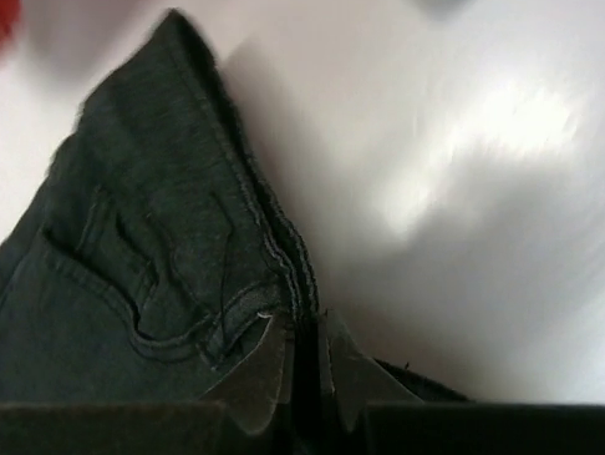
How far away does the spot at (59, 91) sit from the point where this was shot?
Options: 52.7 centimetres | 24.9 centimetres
24.9 centimetres
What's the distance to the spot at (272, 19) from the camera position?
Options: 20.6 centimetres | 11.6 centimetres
20.6 centimetres
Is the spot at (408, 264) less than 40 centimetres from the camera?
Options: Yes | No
Yes
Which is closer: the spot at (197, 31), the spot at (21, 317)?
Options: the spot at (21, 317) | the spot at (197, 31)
the spot at (197, 31)
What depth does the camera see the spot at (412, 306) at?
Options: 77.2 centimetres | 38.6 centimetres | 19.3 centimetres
19.3 centimetres
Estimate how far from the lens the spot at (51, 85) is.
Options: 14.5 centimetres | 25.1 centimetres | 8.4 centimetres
25.1 centimetres
